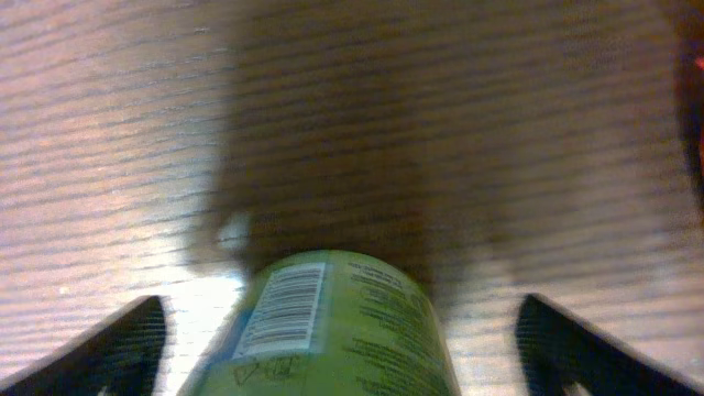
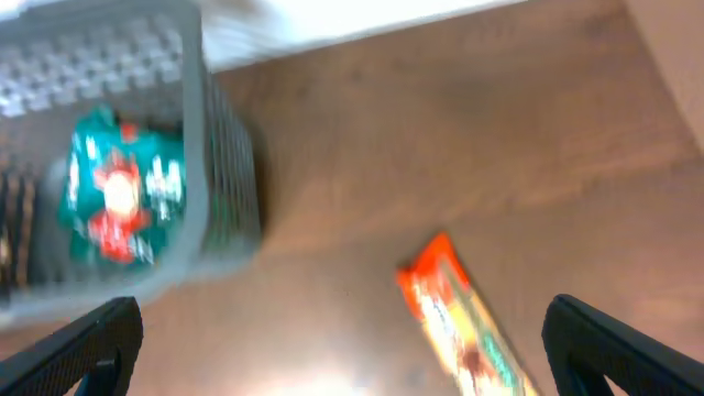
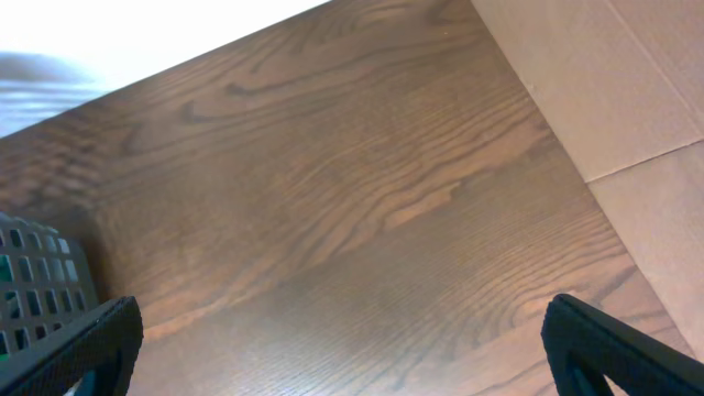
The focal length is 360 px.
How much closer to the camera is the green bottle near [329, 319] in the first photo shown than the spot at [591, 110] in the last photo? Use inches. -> 14
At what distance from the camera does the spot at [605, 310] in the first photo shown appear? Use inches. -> 4
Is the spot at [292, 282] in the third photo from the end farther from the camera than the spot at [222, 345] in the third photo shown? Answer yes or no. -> No
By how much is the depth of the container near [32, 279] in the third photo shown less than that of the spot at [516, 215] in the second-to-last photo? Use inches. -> 6
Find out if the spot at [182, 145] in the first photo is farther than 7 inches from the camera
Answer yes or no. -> No
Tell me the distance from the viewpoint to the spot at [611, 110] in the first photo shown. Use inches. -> 4
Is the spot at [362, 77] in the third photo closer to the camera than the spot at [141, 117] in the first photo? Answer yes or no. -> No
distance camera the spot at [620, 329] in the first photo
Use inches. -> 4
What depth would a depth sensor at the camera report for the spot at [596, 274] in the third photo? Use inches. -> 18
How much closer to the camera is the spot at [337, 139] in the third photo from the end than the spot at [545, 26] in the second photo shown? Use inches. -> 19
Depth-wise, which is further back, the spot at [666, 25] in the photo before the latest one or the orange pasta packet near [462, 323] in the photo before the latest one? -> spot at [666, 25] in the photo before the latest one
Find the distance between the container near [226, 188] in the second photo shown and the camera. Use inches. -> 15
